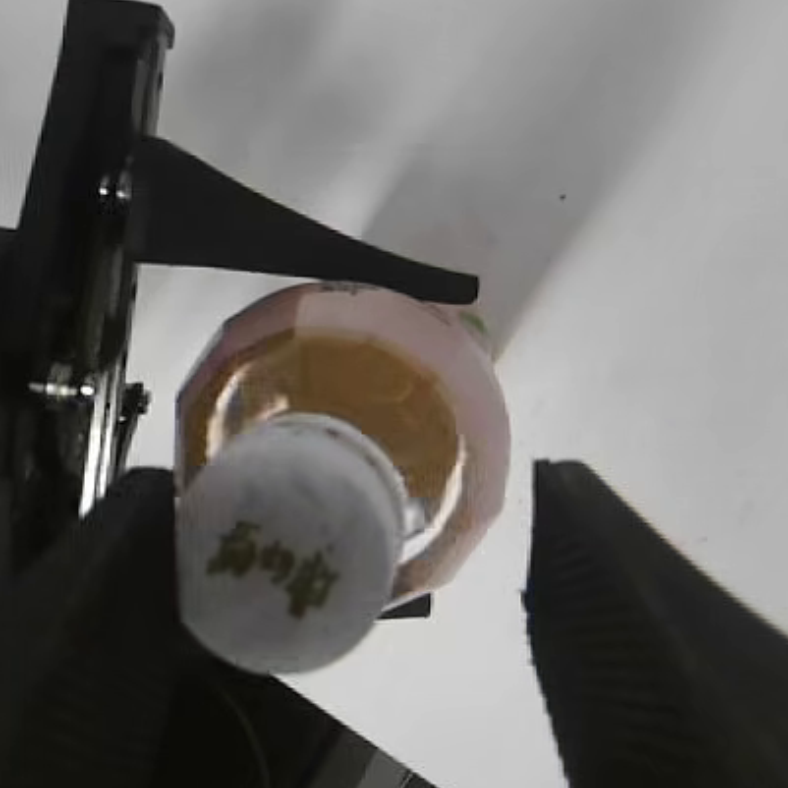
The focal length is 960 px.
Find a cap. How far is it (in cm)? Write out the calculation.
Pixel: (293, 517)
Edges: (291, 415), (291, 671)
Apparent span = 671 - 415 = 256 px
True span ≈ 3.2 cm
Distance = focal length · true span / apparent span = 960 · 3.2 / 256 = 12.0 cm
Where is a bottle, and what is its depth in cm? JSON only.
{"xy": [342, 464], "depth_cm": 11.9}
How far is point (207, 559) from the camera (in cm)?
11.7
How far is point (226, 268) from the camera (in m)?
0.182
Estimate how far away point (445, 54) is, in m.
0.325
